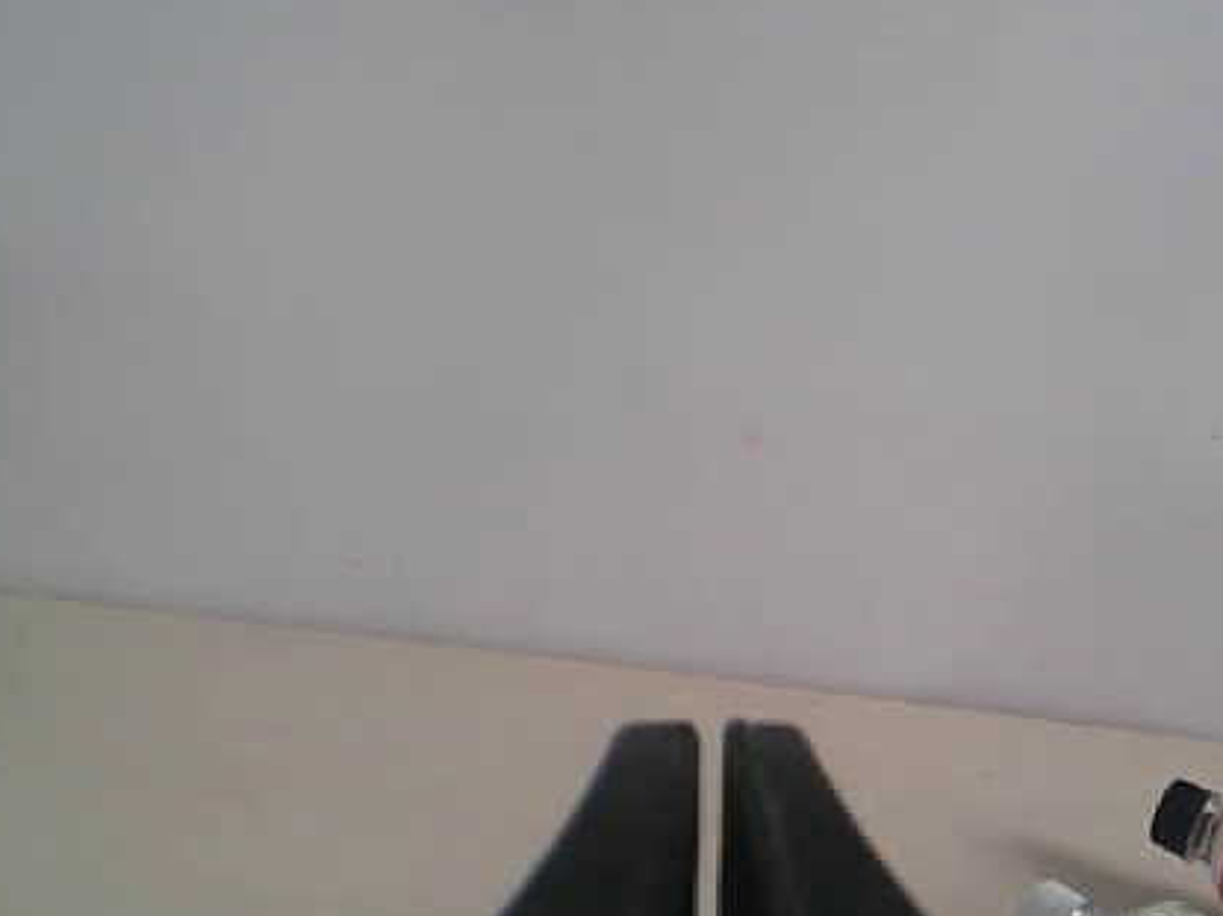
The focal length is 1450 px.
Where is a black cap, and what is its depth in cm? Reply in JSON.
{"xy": [1171, 829], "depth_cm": 61.0}
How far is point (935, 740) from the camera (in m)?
0.71
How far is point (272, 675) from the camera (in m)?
0.64
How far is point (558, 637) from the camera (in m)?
0.71
